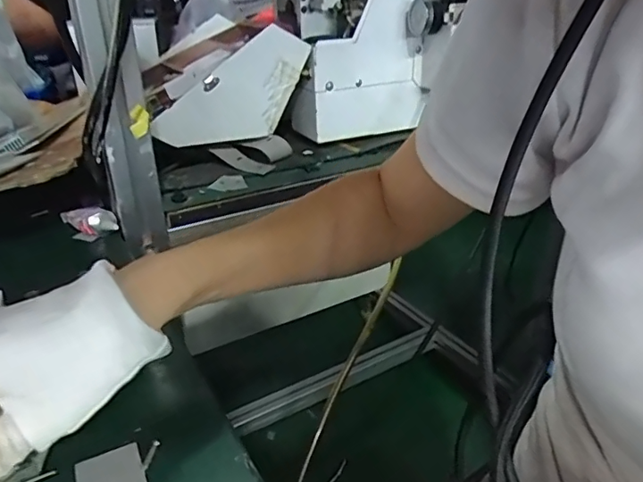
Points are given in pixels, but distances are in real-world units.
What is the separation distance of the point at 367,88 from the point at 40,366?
49.7cm

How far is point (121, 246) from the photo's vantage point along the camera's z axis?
1.576 ft

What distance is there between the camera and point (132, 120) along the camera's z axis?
17.23 inches

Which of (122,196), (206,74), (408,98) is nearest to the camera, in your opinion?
(122,196)

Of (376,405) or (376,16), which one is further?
(376,405)

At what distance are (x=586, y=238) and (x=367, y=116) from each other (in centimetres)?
48.0

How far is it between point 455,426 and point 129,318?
120.5 cm

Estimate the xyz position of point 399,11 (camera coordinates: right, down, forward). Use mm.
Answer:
(90, -266, 605)

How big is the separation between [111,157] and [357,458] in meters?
0.98

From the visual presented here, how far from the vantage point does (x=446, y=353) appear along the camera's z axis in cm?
128.5

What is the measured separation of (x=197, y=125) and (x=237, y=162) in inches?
2.73

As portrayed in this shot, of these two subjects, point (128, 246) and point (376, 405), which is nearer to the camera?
point (128, 246)

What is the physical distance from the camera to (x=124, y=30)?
391mm

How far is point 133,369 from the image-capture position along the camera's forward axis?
24.9 centimetres

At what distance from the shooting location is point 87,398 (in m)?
0.24

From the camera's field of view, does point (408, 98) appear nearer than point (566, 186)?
No

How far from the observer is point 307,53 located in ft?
1.90

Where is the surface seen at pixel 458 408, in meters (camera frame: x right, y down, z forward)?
(0.344, 0.421, 1.317)

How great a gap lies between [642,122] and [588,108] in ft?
0.07

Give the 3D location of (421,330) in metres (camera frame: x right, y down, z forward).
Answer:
(0.232, 0.210, 1.223)

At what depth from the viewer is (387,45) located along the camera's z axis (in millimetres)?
616

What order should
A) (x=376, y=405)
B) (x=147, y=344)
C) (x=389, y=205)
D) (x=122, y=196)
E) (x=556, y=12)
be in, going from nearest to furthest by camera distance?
(x=556, y=12)
(x=147, y=344)
(x=389, y=205)
(x=122, y=196)
(x=376, y=405)

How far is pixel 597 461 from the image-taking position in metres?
0.26
